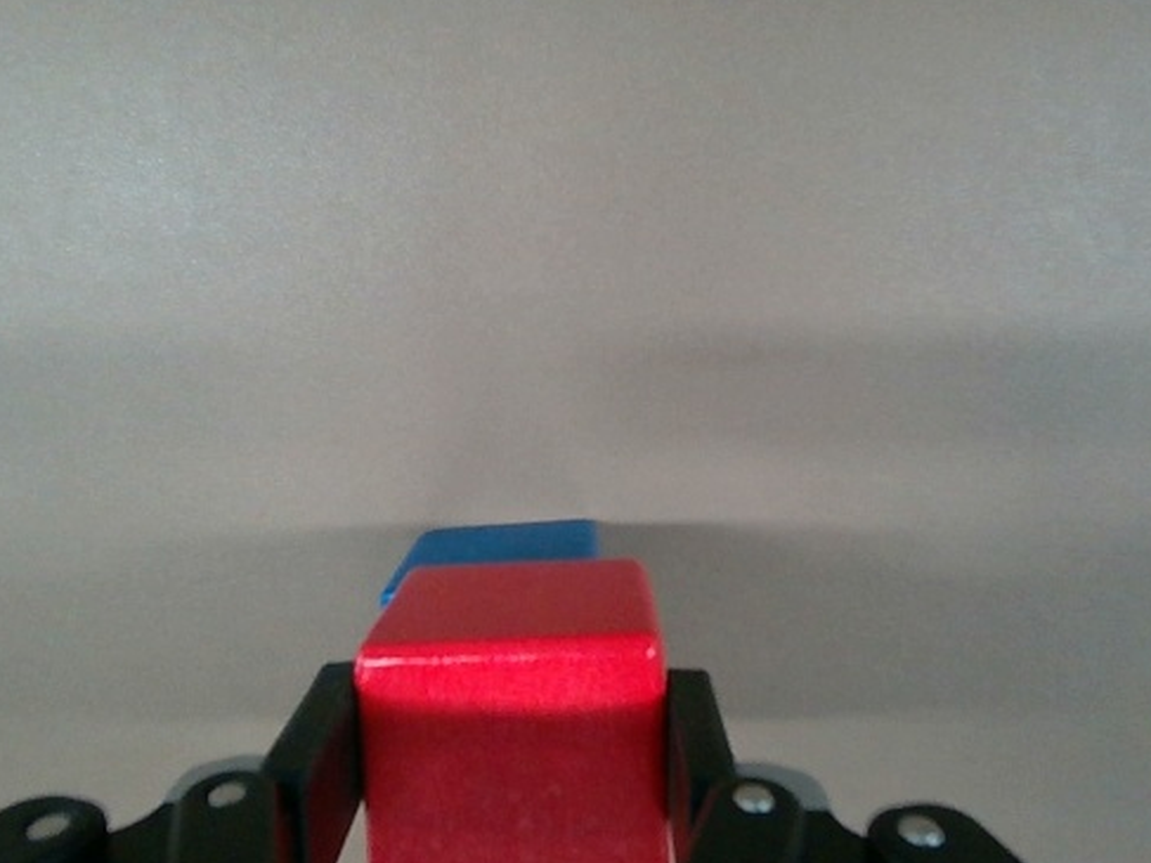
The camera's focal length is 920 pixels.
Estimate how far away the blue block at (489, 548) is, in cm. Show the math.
True span ≈ 5.4 cm
Edge pixels: (395, 571), (596, 524)
Apparent span = √((596 - 395)² + (571 - 524)²) = 206 px
Depth = focal length · true span / apparent span = 920 · 5.4 / 206 = 24.1 cm
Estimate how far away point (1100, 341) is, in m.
0.240
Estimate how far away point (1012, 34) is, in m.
0.231
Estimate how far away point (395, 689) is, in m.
0.143
